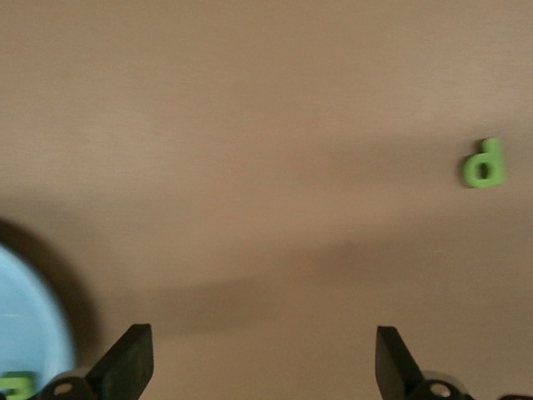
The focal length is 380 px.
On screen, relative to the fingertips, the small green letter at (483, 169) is higher.
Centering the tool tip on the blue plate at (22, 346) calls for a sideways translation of 18.6 cm to the left.
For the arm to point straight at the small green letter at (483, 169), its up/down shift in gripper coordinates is 7.7 cm up.
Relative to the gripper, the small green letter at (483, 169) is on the right.
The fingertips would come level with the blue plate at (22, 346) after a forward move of 10.9 cm.
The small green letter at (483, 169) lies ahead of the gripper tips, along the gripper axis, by 10.8 cm.
